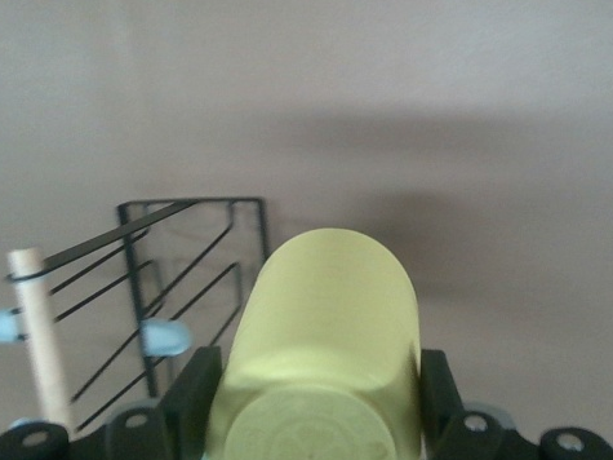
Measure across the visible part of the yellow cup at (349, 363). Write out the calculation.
Real size ~ 5.7 cm
Opposite edges: (227, 363), (418, 363)
Size in the image = 418 - 227 = 191 px
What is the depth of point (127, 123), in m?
0.417
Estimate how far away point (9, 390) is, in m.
0.505
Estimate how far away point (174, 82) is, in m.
0.402
